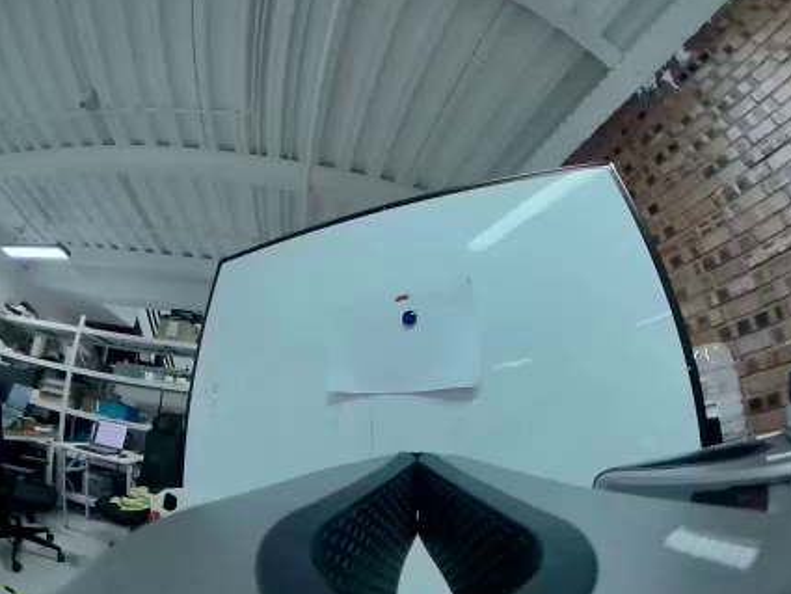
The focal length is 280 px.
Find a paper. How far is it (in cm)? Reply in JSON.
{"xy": [382, 351], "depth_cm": 52.0}
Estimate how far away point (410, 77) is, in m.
1.280
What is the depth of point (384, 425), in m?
0.471
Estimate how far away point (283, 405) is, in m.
0.549
